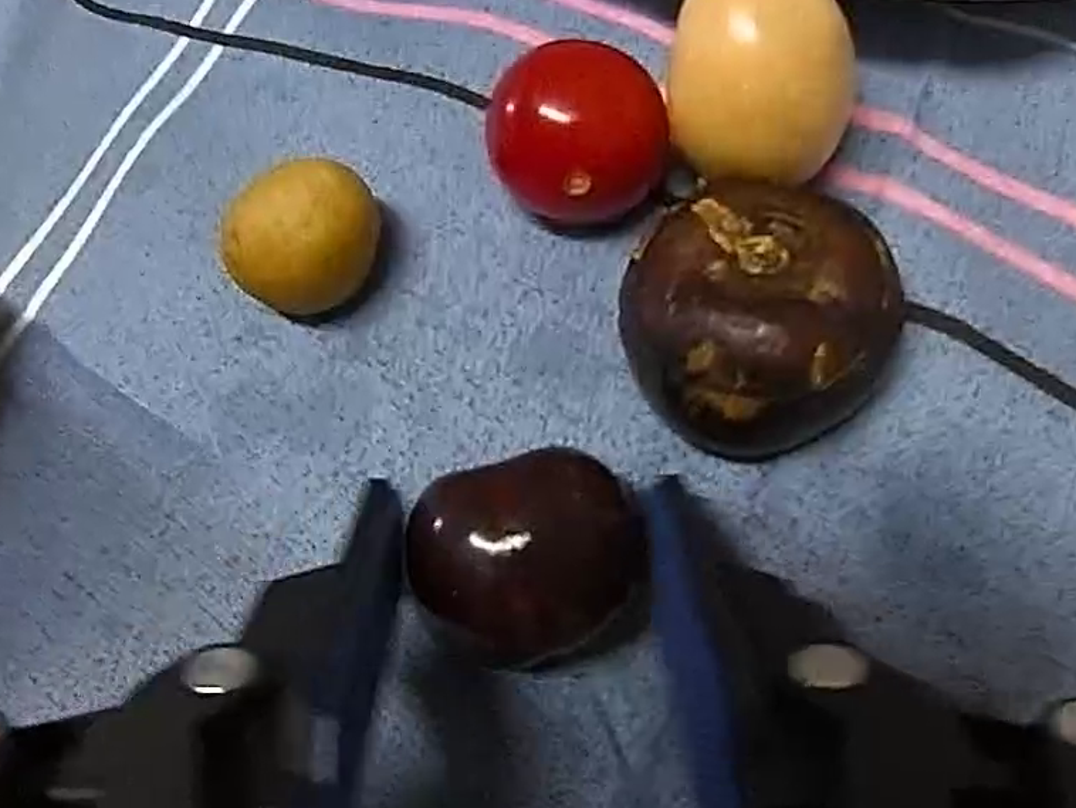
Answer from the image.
If I want to set a napkin beside the beige fruit located at <760, 70> on the side away from the red tomato located at <574, 129>, which side of the beige fruit located at <760, 70> is that in the image, right or left? Right.
Moving the yellow round fruit located at <300, 236> only sideways to close the gap with the red tomato located at <574, 129>, does it go right or left? Right.
Seen by the camera, which item is not farther left, the beige fruit located at <760, 70> or the small glossy dark fruit located at <524, 555>? The beige fruit.
Ranked by vertical place in the image, with rank 1 nearest the top edge, which of the beige fruit located at <760, 70> or the yellow round fruit located at <300, 236> has the lower-numbered rank? The beige fruit.
To place a cup beside the yellow round fruit located at <300, 236> on the side away from the small glossy dark fruit located at <524, 555>, should it go left or right of the yellow round fruit located at <300, 236> in the image? Left.
